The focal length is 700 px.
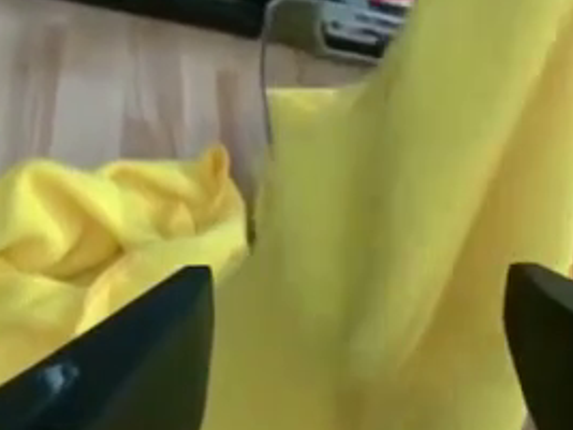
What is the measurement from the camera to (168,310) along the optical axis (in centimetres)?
8.9

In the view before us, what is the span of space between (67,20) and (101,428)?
20.07 inches

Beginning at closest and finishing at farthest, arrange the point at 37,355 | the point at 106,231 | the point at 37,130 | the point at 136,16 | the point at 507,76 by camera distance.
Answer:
1. the point at 507,76
2. the point at 37,355
3. the point at 106,231
4. the point at 37,130
5. the point at 136,16

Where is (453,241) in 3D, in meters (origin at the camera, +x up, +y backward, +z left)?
(-0.004, -0.116, -0.028)

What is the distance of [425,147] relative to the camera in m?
0.114

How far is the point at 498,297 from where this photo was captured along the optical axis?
123 millimetres

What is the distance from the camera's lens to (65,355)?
0.075 m

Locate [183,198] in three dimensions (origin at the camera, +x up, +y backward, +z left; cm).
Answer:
(1.0, -42.7, 6.2)

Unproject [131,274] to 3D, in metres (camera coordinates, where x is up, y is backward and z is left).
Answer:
(-0.030, -0.370, 0.080)

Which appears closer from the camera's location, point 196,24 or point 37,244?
point 37,244

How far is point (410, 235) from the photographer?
0.115 m

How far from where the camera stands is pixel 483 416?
4.94 inches

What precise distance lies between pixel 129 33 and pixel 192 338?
1.592 feet

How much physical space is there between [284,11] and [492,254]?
1.560 feet

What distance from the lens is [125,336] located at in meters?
0.080

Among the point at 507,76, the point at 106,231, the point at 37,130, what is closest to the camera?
the point at 507,76

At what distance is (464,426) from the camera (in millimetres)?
126

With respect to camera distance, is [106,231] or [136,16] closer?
[106,231]

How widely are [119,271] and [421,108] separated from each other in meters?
0.279

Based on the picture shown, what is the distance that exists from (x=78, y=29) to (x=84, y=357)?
19.26 inches

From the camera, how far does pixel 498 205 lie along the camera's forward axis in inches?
4.72

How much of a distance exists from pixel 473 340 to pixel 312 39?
0.487 meters

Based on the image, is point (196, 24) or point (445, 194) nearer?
point (445, 194)
